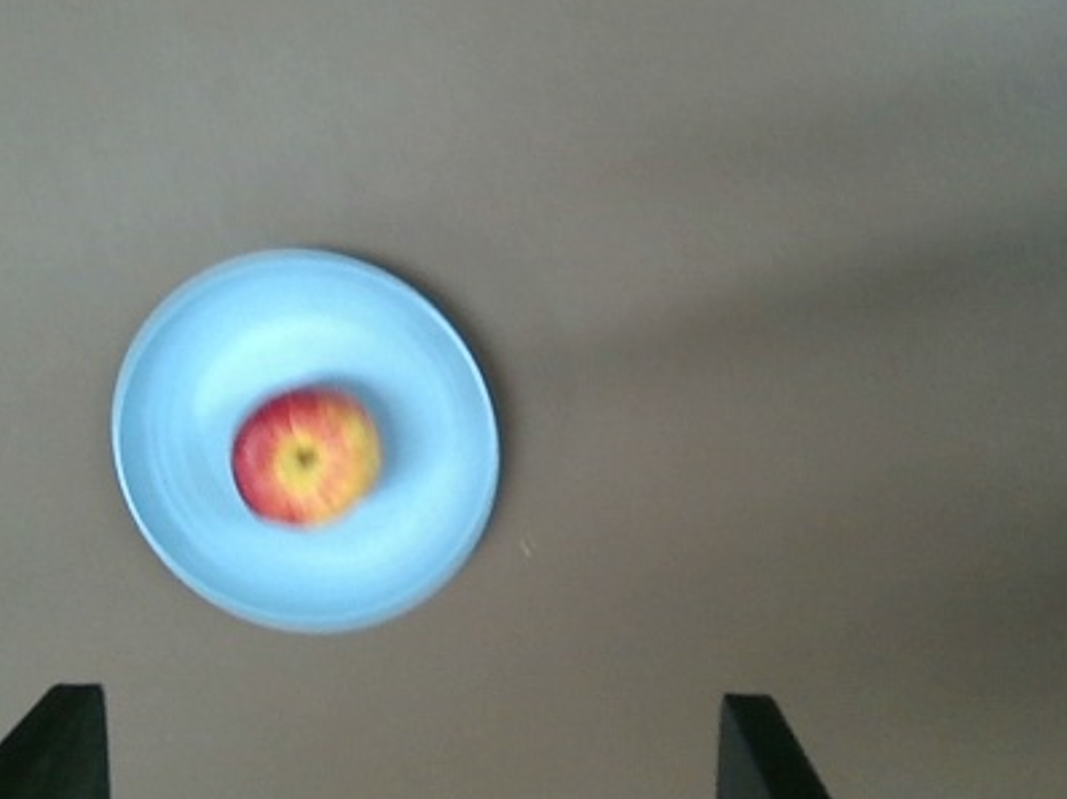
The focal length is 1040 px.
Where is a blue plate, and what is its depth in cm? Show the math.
Pixel: (266, 325)
Endpoints: (113, 441), (497, 441)
Size in the image = 497 − 113 = 384 px
True size ≈ 20.0 cm
Distance = focal length × true size ÷ size in the image = 1040 × 20.0 ÷ 384 = 54.2 cm
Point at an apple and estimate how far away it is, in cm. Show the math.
Pixel: (306, 457)
Endpoints: (234, 455), (379, 455)
Size in the image = 379 − 234 = 145 px
True size ≈ 6.8 cm
Distance = focal length × true size ÷ size in the image = 1040 × 6.8 ÷ 145 = 48.8 cm
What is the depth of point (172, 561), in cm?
54.7
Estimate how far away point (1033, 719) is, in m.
0.568
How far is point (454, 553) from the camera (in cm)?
54.1
